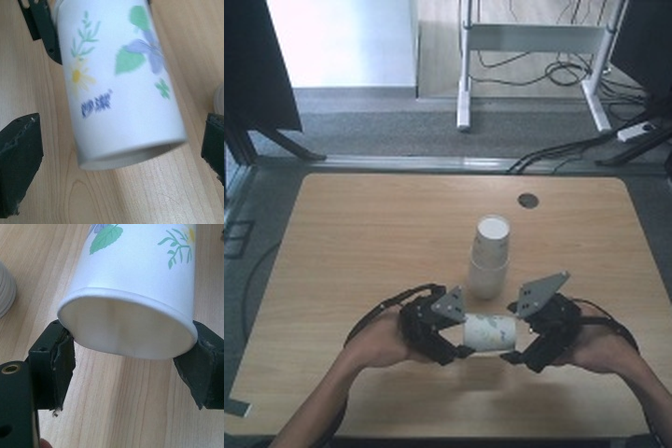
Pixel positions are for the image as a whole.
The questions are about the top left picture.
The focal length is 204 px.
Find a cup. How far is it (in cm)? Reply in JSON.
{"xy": [121, 84], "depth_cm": 8.6}
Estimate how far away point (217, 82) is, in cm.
22.2
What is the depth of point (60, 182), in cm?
18.0
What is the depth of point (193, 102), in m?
0.21
